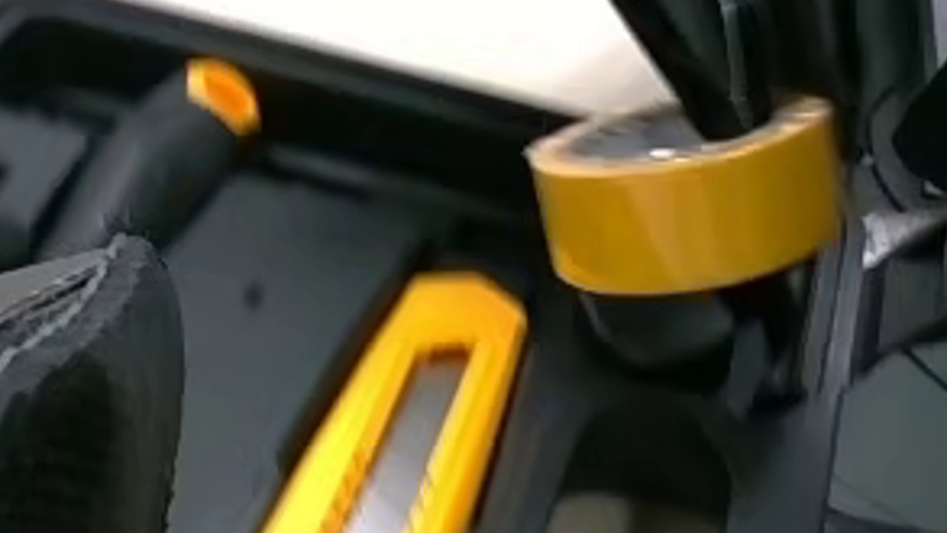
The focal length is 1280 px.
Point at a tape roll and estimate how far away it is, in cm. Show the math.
Position in the image: (657, 208)
Opposite edges: (544, 221), (838, 176)
Apparent size = √((838 − 544)² + (221 − 176)²) = 297 px
Real size ≈ 4.8 cm
Depth = focal length × real size / apparent size = 1280 × 4.8 / 297 = 20.7 cm
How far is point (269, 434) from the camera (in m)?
0.222
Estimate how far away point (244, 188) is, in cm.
26.6
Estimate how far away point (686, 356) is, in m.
0.235
